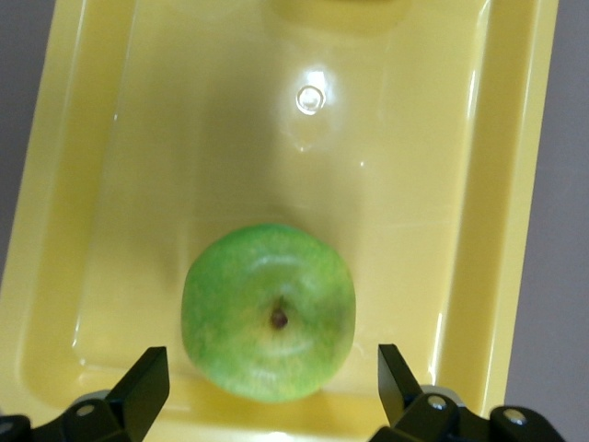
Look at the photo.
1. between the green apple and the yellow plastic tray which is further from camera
the yellow plastic tray
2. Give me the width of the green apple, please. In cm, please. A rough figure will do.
7 cm
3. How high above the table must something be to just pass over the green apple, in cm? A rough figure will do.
7 cm
